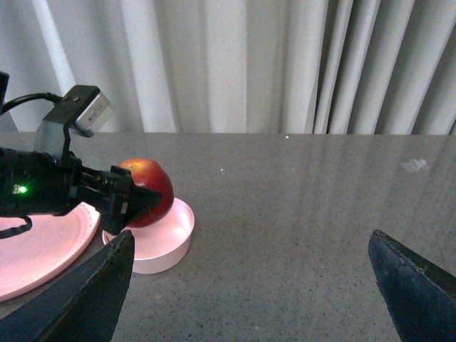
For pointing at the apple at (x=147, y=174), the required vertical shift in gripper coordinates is down.
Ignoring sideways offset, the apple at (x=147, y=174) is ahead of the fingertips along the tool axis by 0.224 m.
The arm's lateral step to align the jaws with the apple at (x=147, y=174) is 0.107 m to the left.
